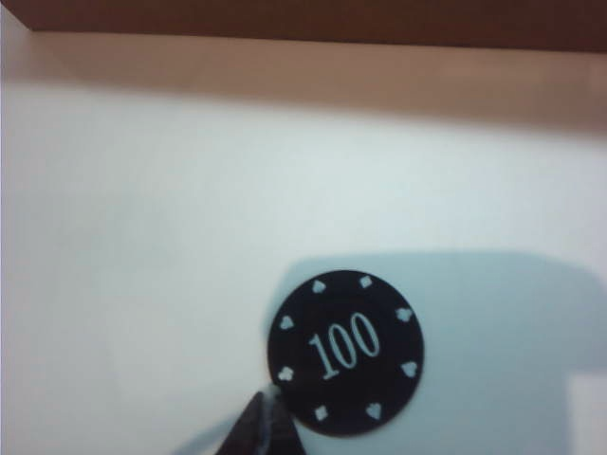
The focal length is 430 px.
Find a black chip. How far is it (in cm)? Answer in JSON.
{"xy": [346, 341], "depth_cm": 10.2}
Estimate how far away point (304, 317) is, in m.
0.11
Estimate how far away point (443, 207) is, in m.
0.11
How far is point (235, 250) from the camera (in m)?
0.12
